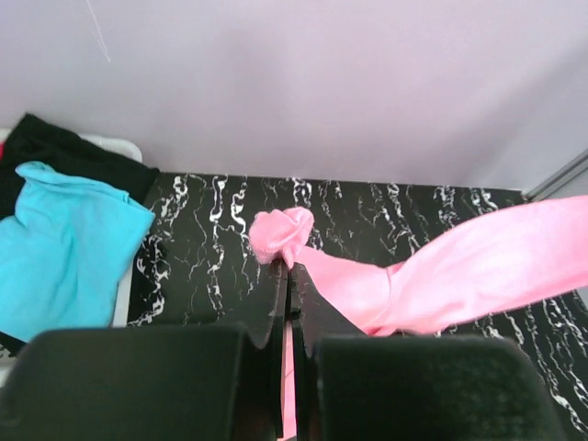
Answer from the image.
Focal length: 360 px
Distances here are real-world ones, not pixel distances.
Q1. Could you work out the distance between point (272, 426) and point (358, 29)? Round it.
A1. approx 51 centimeters

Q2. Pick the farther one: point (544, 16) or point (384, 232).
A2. The more distant is point (384, 232).

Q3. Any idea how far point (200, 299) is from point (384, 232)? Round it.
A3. roughly 38 centimeters

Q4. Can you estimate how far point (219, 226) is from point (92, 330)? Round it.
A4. That's roughly 62 centimeters.

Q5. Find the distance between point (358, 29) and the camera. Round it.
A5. I'd say 48 centimeters.

